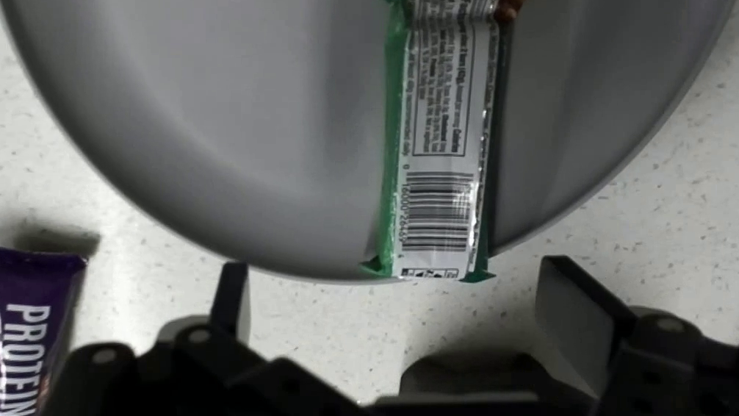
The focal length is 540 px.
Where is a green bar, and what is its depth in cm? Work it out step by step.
Position in the image: (440, 130)
Edges: (385, 119), (490, 122)
Size in the image = sqrt((490 - 385)^2 + (122 - 119)^2) = 105 px
True size: about 3.8 cm
Depth = focal length * true size / size in the image = 540 * 3.8 / 105 = 19.5 cm
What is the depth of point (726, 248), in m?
0.250
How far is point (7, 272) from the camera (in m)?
0.228
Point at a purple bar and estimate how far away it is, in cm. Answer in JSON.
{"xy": [16, 359], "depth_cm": 23.7}
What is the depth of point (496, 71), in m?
0.192
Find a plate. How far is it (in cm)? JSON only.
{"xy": [215, 94], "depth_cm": 21.8}
